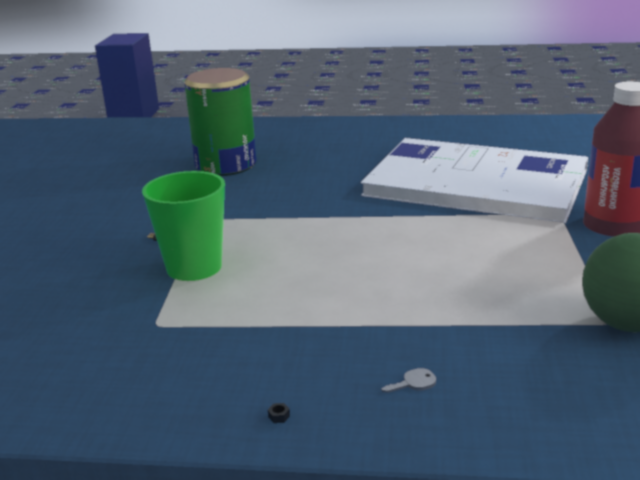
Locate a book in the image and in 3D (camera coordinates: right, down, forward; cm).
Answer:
[479,179], at (16.9, -6.4, 84.4)

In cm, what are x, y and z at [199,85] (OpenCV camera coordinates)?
(-13.3, -17.1, 88.2)

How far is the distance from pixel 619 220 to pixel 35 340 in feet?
1.718

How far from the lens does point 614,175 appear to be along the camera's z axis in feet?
2.370

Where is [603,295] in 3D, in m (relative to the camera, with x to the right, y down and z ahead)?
(0.206, 0.040, 0.578)

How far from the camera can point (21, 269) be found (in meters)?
0.743

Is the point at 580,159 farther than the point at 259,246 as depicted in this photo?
Yes

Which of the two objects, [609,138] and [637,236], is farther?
[609,138]

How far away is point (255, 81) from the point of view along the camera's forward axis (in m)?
4.494

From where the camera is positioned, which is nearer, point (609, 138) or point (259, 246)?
point (609, 138)

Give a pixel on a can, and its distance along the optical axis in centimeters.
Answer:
(221, 121), 89.5 centimeters

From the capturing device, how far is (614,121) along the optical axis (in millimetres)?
712

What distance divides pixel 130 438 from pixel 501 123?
70.0cm

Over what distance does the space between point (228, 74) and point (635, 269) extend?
1.709 feet

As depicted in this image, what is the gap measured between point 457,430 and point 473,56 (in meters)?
4.501

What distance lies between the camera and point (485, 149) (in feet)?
3.027

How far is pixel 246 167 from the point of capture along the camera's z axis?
933 millimetres

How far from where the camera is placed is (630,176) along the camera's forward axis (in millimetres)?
718

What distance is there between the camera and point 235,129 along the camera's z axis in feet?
2.969
